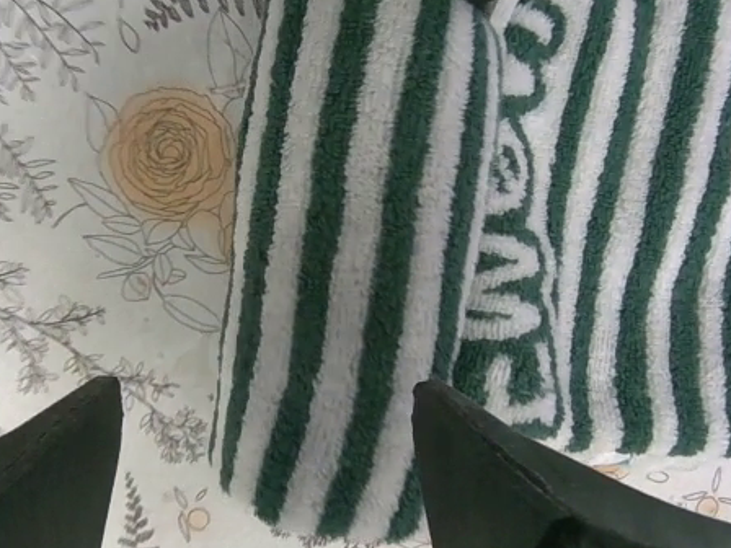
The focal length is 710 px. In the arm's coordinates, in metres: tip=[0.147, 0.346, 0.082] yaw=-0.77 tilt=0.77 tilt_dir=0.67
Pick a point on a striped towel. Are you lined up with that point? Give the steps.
Striped towel: at (371, 118)
Going straight down, the gripper lands at: (255, 372)
Gap right in the image ≈ 0.024 m
Gap up in the image ≈ 0.058 m
Image right, in the arm's axes = (cos(yaw), sin(yaw)) = (cos(-0.77), sin(-0.77)) = (0.718, -0.696)
Image up, in the arm's axes = (-sin(yaw), cos(yaw)) = (0.696, 0.718)
Move = gap right × image right + gap up × image up = 0.024 × (0.718, -0.696) + 0.058 × (0.696, 0.718) = (0.058, 0.025) m
New position = tip + move = (0.147, 0.346) + (0.058, 0.025) = (0.205, 0.371) m
Length of the move = √(0.058² + 0.025²) = 0.063 m
Lined up (within 0.02 m)? 0.063 ≥ 0.02, so no
